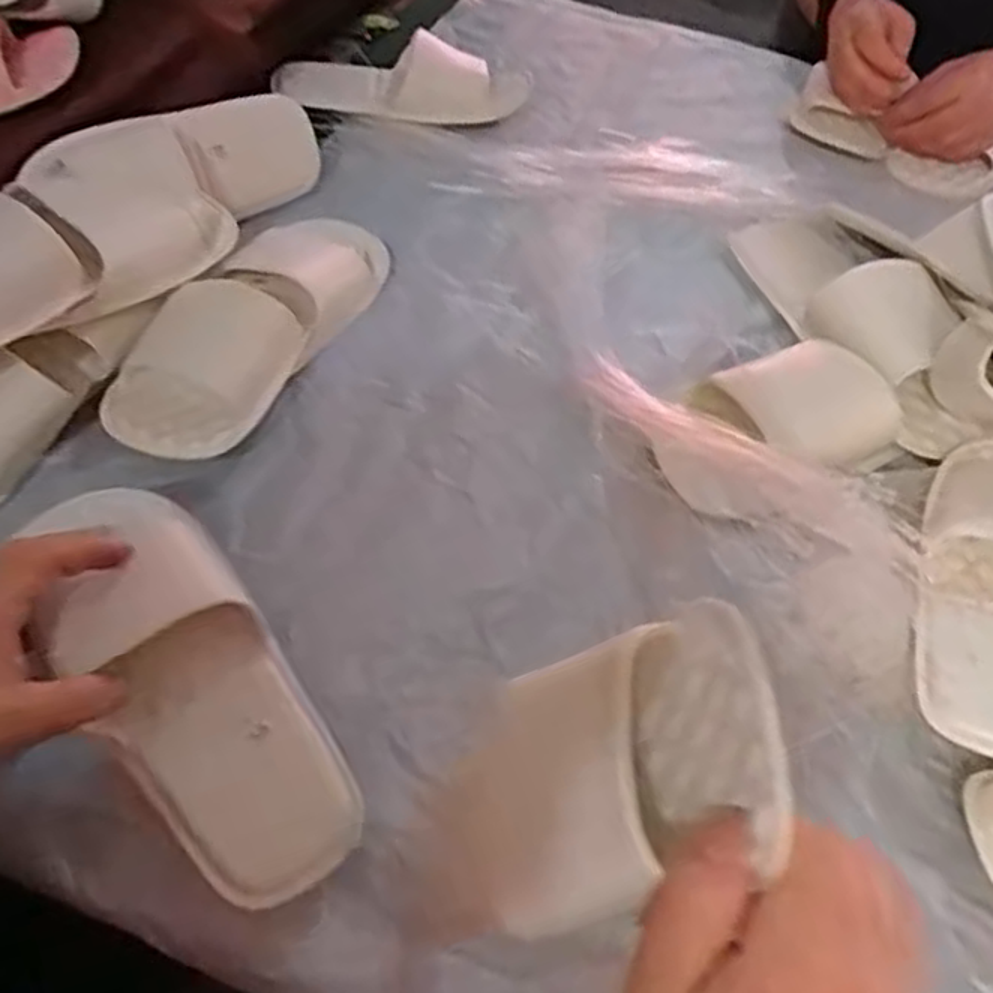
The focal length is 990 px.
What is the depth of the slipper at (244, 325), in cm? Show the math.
Edge pixels: (345, 222), (133, 449)
True span across the line of sight ~ 20.9 cm
Span in the image = sqrt((345 - 133)**2 + (449 - 222)**2) = 311 px
Depth = focal length * true span / span in the image = 990 * 20.9 / 311 = 66.5 cm
